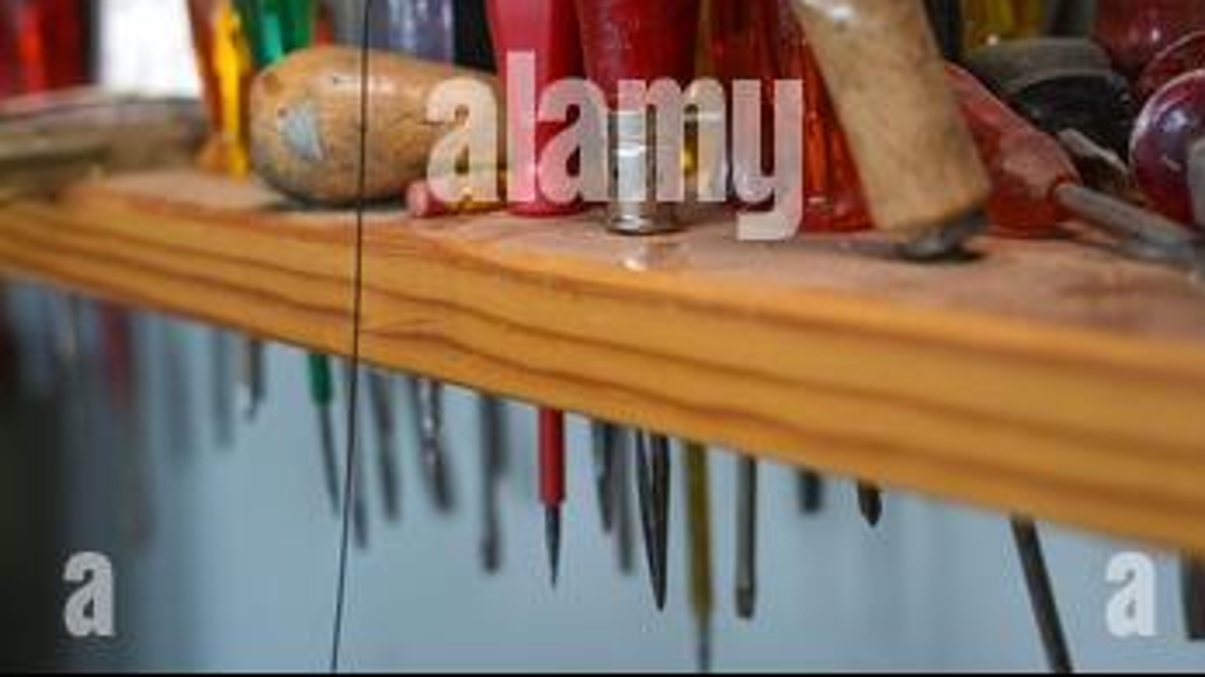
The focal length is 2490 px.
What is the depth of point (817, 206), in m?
0.539
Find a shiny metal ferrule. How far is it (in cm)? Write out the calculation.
Location: (637, 175)
Edges: (626, 109), (644, 234)
Apparent size = √((644 - 626)² + (234 - 109)²) = 126 px
Actual size ≈ 2.8 cm
Distance from the camera = focal length · actual size / apparent size = 2490 · 2.8 / 126 = 55.3 cm
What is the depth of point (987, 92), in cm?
53.9
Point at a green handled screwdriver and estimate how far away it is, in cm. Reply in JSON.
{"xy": [276, 12], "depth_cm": 69.2}
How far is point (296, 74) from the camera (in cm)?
60.3
